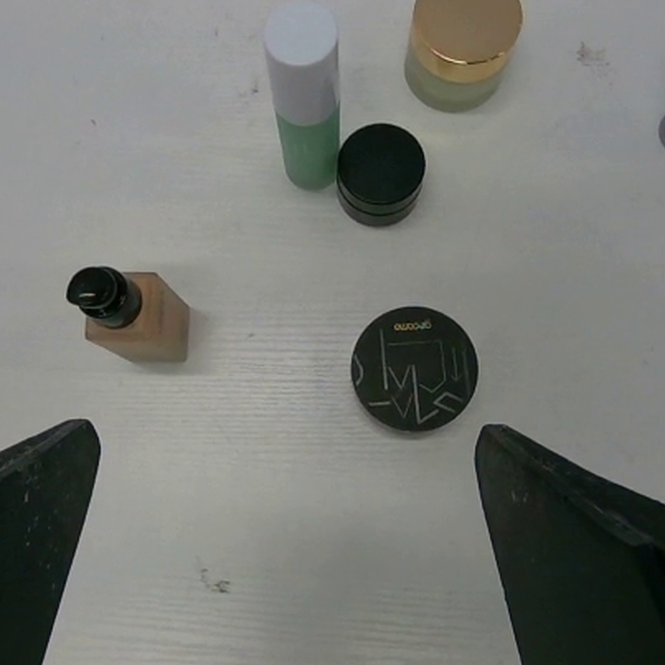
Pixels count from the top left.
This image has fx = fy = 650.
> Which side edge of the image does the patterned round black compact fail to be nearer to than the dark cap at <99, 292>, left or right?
left
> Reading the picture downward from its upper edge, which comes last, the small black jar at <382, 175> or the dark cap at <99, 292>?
the dark cap
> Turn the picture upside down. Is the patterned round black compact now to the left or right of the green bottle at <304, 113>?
left
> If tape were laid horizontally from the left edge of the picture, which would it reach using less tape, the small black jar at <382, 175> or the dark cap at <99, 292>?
the dark cap
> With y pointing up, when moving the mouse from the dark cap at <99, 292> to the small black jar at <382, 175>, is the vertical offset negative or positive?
positive
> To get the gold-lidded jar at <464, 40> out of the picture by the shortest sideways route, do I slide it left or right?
right
